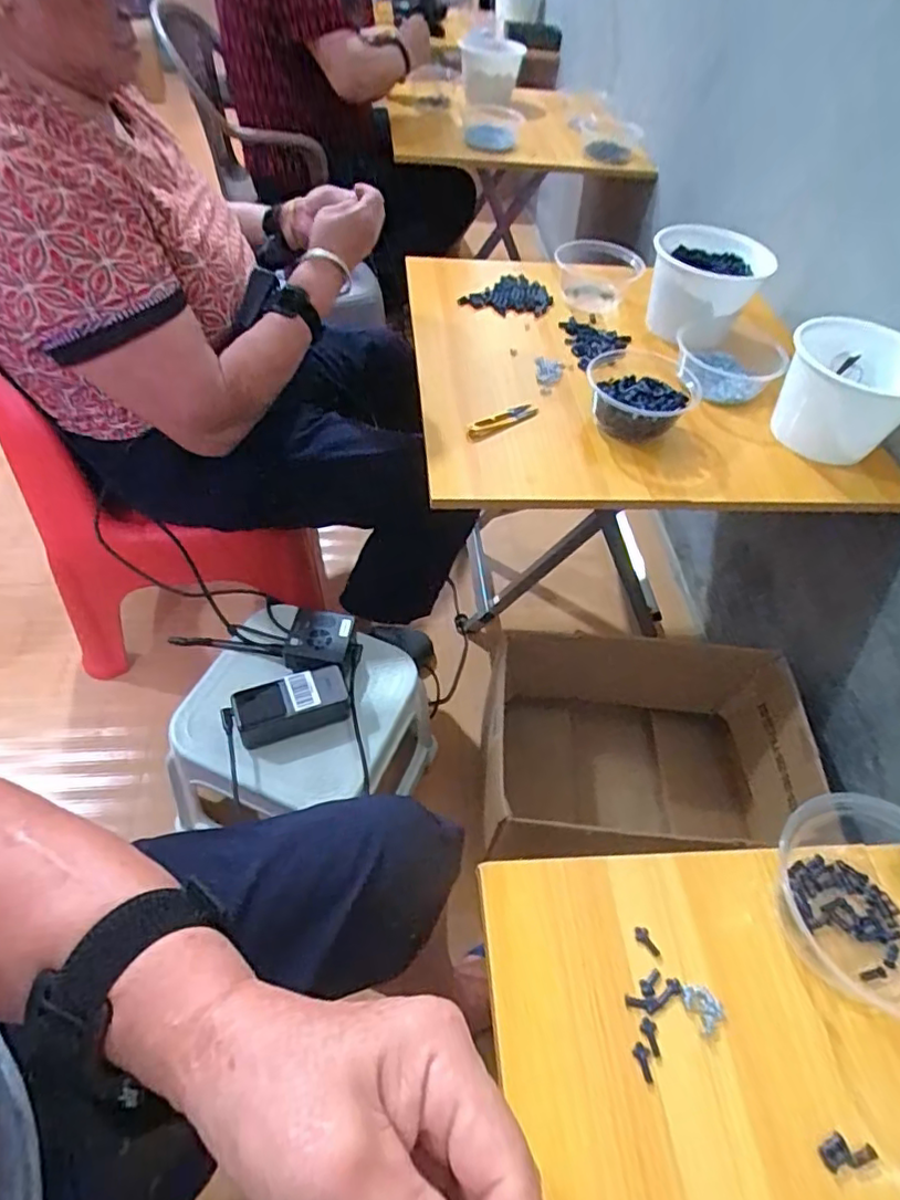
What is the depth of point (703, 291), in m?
0.87
